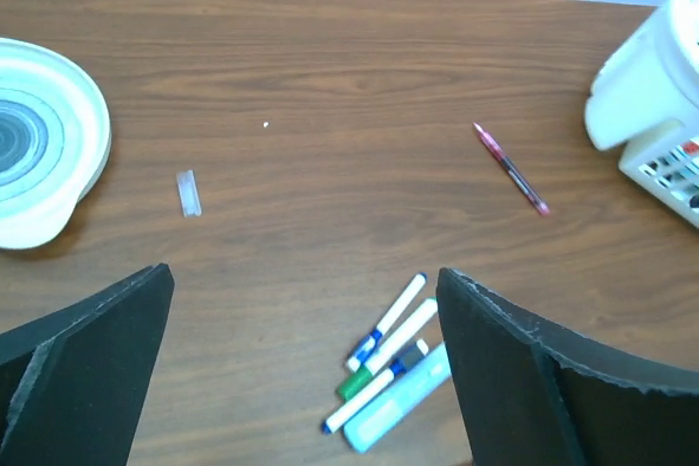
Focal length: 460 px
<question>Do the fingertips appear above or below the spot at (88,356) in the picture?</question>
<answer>above</answer>
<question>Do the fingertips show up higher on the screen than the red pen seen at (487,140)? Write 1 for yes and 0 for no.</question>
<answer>0</answer>
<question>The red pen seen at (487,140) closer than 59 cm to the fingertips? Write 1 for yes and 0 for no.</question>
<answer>1</answer>
